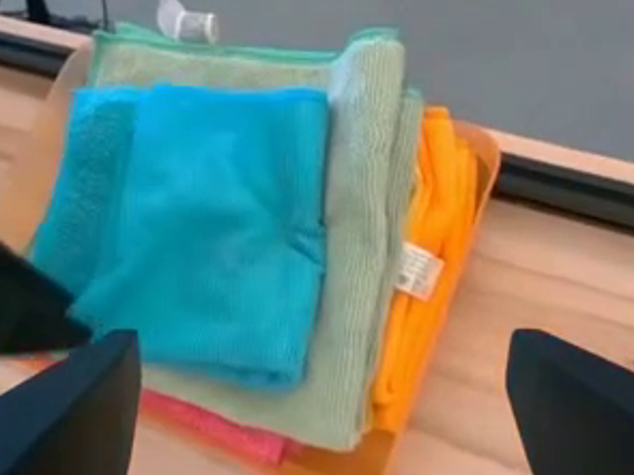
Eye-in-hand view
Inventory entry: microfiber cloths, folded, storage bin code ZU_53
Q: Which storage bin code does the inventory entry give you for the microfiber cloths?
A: The storage bin code for the microfiber cloths is ZU_53.
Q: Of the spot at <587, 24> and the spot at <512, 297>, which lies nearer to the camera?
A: The spot at <512, 297> is nearer.
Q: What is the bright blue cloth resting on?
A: The bright blue cloth is resting on a pale green cloth.
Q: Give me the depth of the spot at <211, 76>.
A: It's about 364 mm away.
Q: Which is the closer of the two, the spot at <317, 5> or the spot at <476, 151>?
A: The nearer one is the spot at <476, 151>.
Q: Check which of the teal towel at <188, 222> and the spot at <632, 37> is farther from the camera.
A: The spot at <632, 37> is further.
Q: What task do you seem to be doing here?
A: Handling or stacking folded cloths
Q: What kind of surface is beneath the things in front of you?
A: A light wood-grain surface
